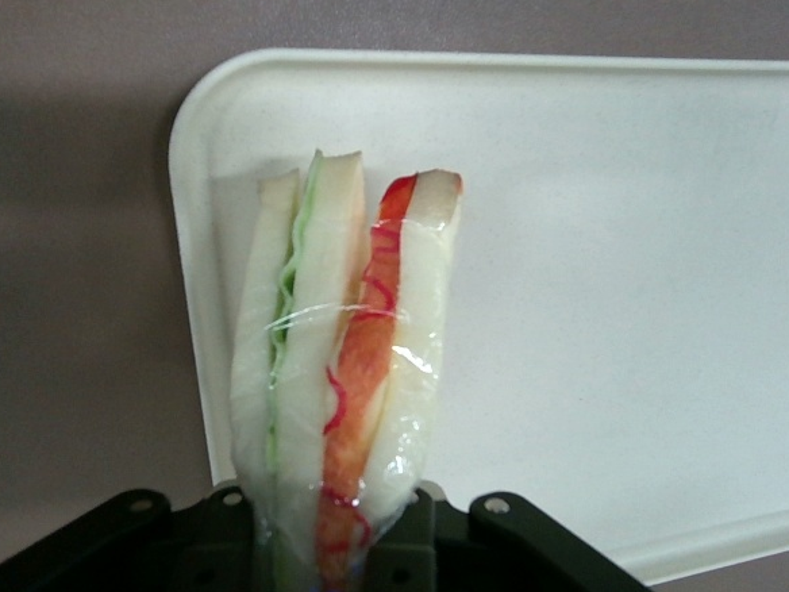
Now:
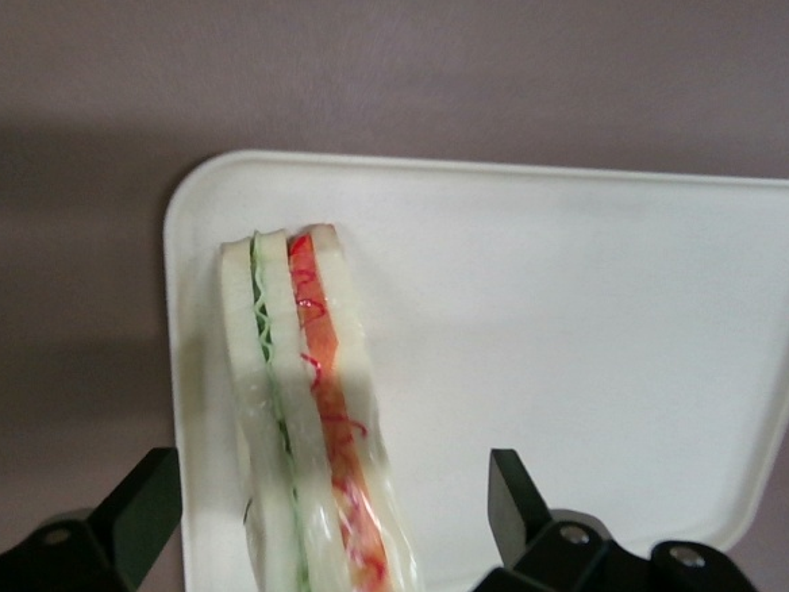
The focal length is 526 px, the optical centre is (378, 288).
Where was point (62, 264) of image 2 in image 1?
[47, 210]
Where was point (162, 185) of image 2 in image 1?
[163, 102]
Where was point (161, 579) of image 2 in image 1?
hidden
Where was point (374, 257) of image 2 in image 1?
hidden
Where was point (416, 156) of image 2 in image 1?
[487, 52]
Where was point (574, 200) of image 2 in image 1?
[688, 106]
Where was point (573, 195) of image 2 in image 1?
[687, 99]
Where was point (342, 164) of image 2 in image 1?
[392, 65]
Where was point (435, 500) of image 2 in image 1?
[512, 483]
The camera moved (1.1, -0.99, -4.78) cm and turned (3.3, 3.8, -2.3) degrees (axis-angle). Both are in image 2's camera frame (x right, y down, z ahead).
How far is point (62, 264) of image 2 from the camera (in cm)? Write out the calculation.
Same point in image 1: (47, 210)
Lens distortion: small
Corrected for the turn = (47, 210) rotated by (-3.3, -3.8, 2.3) degrees = (2, 224)
Disparity in x = 2 - 62 = -60 px
Pixels from centre = 2 - 378 = -376 px
Depth = (focal length * move right - pixels from centre * move ahead) / disparity = (526 * 1.1 - (-376) * (-4.78)) / (-60) = (578.6 - 1797.28) / (-60) = -1218.68 / (-60) = 20.3 cm
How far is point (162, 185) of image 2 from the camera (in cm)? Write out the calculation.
Same point in image 1: (163, 102)
Lens distortion: small
Corrected for the turn = (163, 102) rotated by (-3.3, -3.8, 2.3) degrees = (133, 121)
Disparity in y = 121 - 185 = -64 px
Pixels from centre = 121 - 288 = -167 px
Depth = (focal length * move down - pixels from centre * move ahead) / disparity = (526 * (-0.99) - (-167) * (-4.78)) / (-64) = (-520.74 - 798.26) / (-64) = -1319 / (-64) = 20.6 cm
